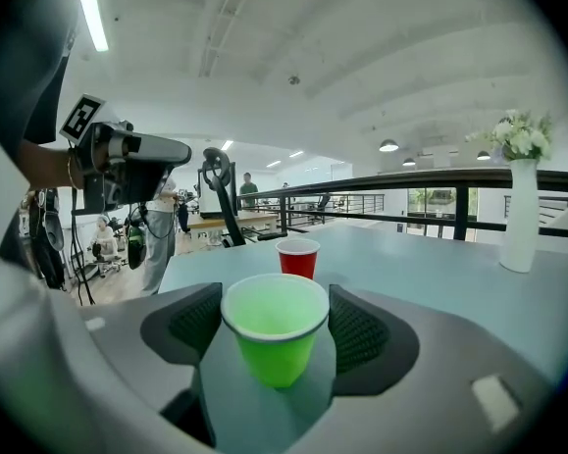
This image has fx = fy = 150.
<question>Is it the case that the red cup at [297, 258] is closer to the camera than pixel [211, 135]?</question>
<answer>yes</answer>
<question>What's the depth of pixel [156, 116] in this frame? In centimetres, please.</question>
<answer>162.6 centimetres</answer>
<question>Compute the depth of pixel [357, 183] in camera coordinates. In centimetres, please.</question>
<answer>83.6 centimetres</answer>
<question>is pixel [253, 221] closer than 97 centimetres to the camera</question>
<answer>no</answer>
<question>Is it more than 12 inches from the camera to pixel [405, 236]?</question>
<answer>yes</answer>
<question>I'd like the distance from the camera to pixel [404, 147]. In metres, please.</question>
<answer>4.625 metres</answer>
